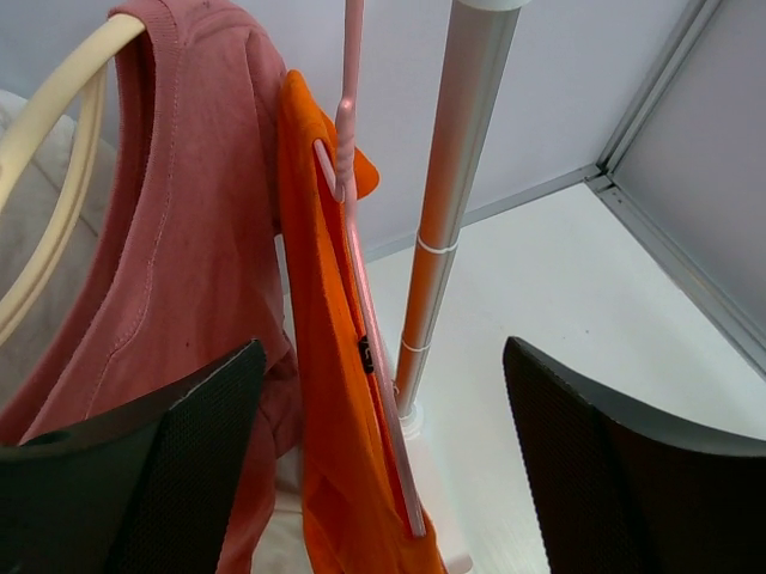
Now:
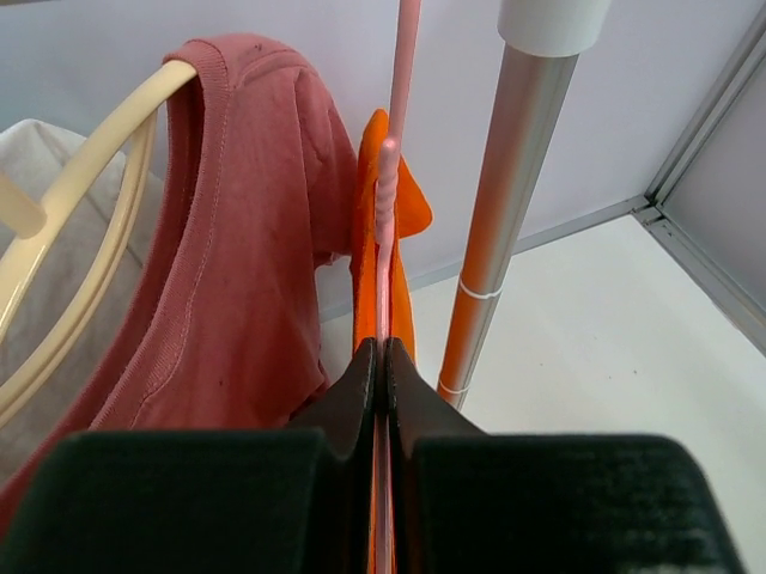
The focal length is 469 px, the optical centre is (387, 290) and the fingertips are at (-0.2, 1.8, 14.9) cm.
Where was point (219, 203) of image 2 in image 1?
[175, 164]
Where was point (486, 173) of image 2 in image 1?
[440, 123]
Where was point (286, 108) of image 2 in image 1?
[238, 69]
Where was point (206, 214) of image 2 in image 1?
[163, 174]
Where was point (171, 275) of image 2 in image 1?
[131, 235]
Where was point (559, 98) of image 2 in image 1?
[504, 52]
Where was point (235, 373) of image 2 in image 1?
[201, 335]
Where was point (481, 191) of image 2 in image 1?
[436, 139]
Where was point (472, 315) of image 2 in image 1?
[430, 271]
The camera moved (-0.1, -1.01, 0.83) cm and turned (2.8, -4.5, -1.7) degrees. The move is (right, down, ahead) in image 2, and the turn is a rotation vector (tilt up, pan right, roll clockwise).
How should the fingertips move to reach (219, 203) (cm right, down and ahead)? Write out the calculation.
Match in image 1: (175, 164)
Lens distortion: small
Without the rotation = (175, 164) rotated by (-2.8, 4.5, 1.7) degrees = (223, 186)
Disparity in y = 186 - 203 = -17 px
Pixels from centre = 186 - 290 = -104 px
Depth = (focal length * move down - pixels from centre * move ahead) / disparity = (469 * (-1.01) - (-104) * 0.83) / (-17) = (-473.69 - (-86.32)) / (-17) = -387.37 / (-17) = 22.8 cm
Right of the camera = (x - centre x) * depth / focal length = (219 - 387) * 22.8 / 469 = -8.2 cm
Down from the camera = (y - centre y) * depth / focal length = (203 - 290) * 22.8 / 469 = -4.2 cm
Offset = (right, down, depth) - fingertips = (-8.2, -4.2, 22.8) - (-0.2, 1.8, 14.9) = (-8.0, -6.0, 7.9) cm
Between the fingers? no
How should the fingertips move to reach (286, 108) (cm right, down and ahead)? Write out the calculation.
Match in image 1: (238, 69)
Lens distortion: small
Without the rotation = (238, 69) rotated by (-2.8, 4.5, 1.7) degrees = (286, 97)
Disparity in y = 97 - 108 = -11 px
Pixels from centre = 97 - 290 = -193 px
Depth = (focal length * move down - pixels from centre * move ahead) / disparity = (469 * (-1.01) - (-193) * 0.83) / (-11) = (-473.69 - (-160.19)) / (-11) = -313.5 / (-11) = 28.5 cm
Right of the camera = (x - centre x) * depth / focal length = (286 - 387) * 28.5 / 469 = -6.1 cm
Down from the camera = (y - centre y) * depth / focal length = (108 - 290) * 28.5 / 469 = -11.1 cm
Offset = (right, down, depth) - fingertips = (-6.1, -11.1, 28.5) - (-0.2, 1.8, 14.9) = (-5.9, -12.9, 13.6) cm
Between the fingers? no
